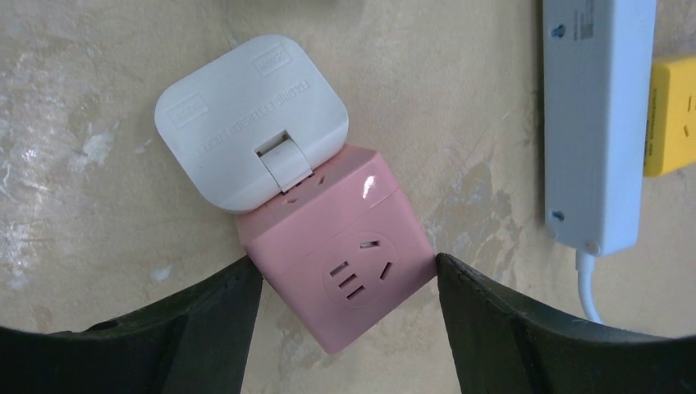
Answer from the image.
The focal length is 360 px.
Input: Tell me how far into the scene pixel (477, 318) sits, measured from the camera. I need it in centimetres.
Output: Relative to the camera, pixel (477, 318) sits at a depth of 10.0 centimetres.
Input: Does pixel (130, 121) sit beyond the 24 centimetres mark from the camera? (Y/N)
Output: N
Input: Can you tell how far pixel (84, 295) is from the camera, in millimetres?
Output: In this image, the depth of pixel (84, 295) is roughly 155 millimetres.
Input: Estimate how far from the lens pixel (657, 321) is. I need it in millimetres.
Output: Pixel (657, 321) appears at a camera distance of 334 millimetres.
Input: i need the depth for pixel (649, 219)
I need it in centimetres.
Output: Pixel (649, 219) is at a depth of 29.4 centimetres.
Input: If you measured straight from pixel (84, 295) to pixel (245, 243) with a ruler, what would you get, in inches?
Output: The straight-line distance between pixel (84, 295) and pixel (245, 243) is 3.8 inches.
